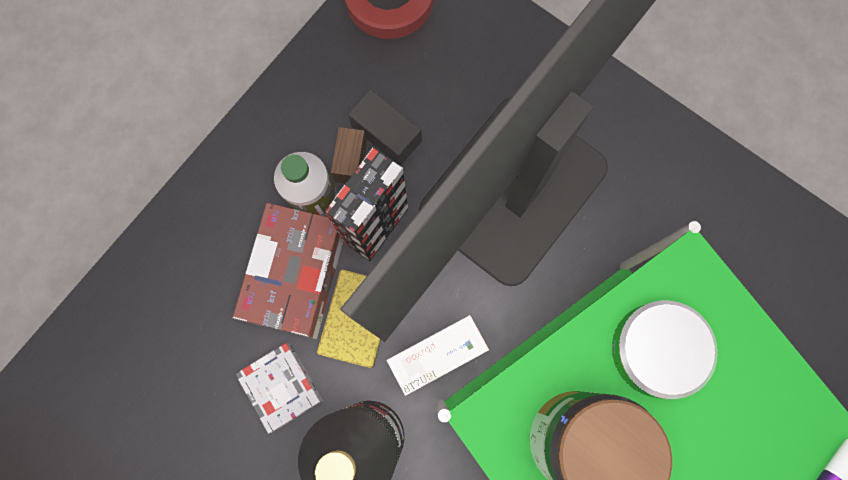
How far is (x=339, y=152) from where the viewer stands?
2.858 ft

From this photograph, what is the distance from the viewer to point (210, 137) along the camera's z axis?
36.32 inches

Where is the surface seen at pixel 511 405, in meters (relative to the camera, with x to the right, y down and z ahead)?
(0.079, 0.150, 0.618)

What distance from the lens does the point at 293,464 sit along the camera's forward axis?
840mm

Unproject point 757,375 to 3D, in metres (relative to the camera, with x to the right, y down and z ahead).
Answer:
(0.303, 0.123, 0.621)

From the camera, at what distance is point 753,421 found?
24.14 inches

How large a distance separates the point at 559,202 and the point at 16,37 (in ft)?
5.95

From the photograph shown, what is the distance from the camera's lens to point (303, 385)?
82.9 cm

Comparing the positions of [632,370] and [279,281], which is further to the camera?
[279,281]

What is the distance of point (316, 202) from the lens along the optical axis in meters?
0.83

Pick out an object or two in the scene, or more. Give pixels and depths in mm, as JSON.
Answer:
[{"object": "monitor", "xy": [491, 168], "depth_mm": 516}, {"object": "block", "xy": [348, 153], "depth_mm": 871}]

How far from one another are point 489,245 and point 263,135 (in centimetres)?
33.8

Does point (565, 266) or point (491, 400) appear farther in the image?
point (565, 266)

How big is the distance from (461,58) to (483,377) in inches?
16.99

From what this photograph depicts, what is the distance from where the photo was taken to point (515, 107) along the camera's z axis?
43.1 cm

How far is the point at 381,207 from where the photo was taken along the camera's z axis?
0.75 meters

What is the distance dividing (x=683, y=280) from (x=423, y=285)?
0.24 metres

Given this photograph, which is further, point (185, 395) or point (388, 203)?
point (185, 395)
